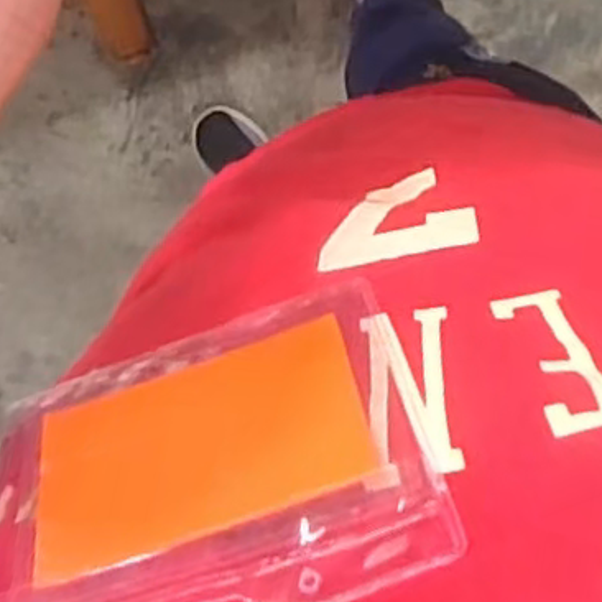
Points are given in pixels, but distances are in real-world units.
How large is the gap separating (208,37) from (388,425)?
127.8cm

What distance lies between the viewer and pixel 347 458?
226 millimetres

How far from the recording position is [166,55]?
143.0 centimetres

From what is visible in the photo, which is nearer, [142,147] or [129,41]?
[129,41]

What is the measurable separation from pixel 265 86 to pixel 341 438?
1262 millimetres

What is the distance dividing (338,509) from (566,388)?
53 mm

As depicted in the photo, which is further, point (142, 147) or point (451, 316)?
point (142, 147)

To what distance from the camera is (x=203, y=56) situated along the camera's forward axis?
143.1 centimetres

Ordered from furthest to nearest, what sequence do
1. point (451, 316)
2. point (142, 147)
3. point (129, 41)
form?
point (142, 147)
point (129, 41)
point (451, 316)

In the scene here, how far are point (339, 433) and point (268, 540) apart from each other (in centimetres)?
2.9

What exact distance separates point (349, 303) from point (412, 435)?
0.150ft

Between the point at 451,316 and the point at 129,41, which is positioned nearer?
the point at 451,316

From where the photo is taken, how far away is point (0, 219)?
1.538 metres

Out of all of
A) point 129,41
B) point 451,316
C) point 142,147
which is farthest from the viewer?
point 142,147

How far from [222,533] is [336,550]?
2.4 cm

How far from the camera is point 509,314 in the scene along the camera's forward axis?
0.246 meters

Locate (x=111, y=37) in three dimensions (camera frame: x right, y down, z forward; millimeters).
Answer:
(-134, -186, 695)

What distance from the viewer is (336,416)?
234mm

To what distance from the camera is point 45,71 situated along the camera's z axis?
1416 millimetres

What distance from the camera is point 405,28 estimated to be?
1.214 m

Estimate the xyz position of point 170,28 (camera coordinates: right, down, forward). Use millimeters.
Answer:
(-187, -391, 1420)

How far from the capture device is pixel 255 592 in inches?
8.19

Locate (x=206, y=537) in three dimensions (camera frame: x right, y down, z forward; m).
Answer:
(-0.020, 0.047, 0.218)
